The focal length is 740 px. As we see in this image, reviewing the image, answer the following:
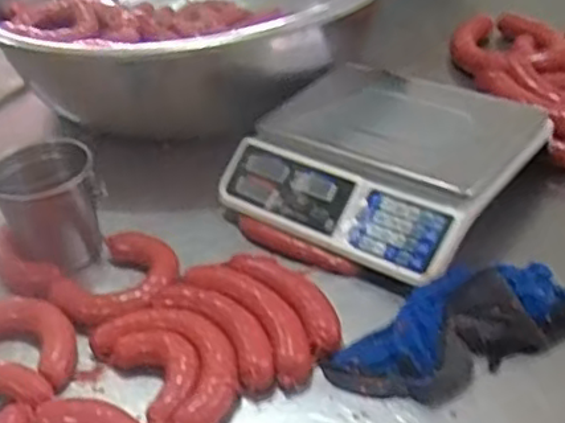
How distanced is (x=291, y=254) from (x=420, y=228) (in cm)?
16.0

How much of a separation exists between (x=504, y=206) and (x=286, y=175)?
1.027 ft

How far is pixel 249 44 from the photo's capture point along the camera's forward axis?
1.09m

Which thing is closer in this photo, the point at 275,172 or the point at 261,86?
the point at 275,172

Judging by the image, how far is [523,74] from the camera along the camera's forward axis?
110.7cm

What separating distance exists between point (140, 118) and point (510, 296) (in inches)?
24.70

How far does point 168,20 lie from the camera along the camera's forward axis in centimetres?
142.6

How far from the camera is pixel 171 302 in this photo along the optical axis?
840 mm

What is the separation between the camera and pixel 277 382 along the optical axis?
0.76m

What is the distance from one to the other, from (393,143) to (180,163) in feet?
1.20

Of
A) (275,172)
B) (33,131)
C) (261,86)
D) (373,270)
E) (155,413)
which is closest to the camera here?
(155,413)

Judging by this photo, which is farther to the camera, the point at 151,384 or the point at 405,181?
the point at 405,181

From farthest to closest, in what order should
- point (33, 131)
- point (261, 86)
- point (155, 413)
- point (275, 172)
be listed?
1. point (33, 131)
2. point (261, 86)
3. point (275, 172)
4. point (155, 413)

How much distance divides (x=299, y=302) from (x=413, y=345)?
0.435 ft

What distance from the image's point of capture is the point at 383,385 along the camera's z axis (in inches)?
29.52

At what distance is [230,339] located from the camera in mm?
787

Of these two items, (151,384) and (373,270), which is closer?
(151,384)

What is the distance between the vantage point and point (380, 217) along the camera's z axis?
0.89 meters

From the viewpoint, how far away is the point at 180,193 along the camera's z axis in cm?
114.3

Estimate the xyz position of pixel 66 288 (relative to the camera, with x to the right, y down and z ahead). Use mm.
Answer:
(-256, 92, 861)

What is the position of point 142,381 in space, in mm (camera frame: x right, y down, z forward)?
(-153, 186, 795)

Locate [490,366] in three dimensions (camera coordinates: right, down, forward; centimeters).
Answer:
(21.0, 15.8, 76.5)

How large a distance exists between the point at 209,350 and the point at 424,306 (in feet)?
0.77
